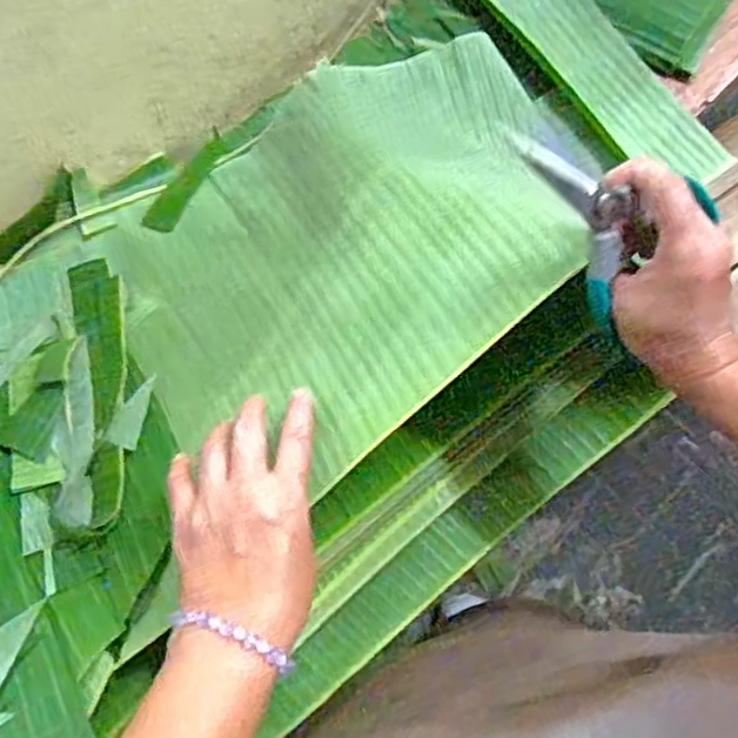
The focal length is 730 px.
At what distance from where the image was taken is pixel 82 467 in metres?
0.539

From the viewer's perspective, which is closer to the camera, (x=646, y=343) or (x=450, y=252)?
(x=646, y=343)

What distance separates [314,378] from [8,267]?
29.3 cm

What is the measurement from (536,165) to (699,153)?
376 mm

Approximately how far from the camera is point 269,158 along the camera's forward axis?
24.86 inches

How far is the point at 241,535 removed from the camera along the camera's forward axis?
15.93 inches

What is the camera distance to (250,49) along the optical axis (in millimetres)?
650

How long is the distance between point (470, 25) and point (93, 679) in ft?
2.083

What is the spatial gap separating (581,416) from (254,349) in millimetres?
274

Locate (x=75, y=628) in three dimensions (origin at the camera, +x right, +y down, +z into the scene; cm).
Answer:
(-18.7, 16.5, 47.7)

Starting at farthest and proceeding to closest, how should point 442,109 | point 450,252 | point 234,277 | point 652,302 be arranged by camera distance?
point 442,109, point 234,277, point 450,252, point 652,302

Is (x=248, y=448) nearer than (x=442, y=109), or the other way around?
(x=248, y=448)

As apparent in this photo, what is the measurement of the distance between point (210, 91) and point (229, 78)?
0.83 inches

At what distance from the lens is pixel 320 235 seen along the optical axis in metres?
0.549

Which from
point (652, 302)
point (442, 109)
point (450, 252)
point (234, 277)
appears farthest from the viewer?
point (442, 109)

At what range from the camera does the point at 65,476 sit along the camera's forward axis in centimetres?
53.6

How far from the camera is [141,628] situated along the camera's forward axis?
1.573ft

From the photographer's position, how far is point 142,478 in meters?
0.525

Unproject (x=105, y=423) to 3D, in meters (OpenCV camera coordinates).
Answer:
(-0.195, 0.040, 0.552)

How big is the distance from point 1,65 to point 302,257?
0.229 metres

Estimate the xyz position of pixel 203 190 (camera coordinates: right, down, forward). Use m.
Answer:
(-0.144, -0.156, 0.649)

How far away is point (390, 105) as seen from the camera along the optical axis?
2.162 feet

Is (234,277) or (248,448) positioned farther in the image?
(234,277)
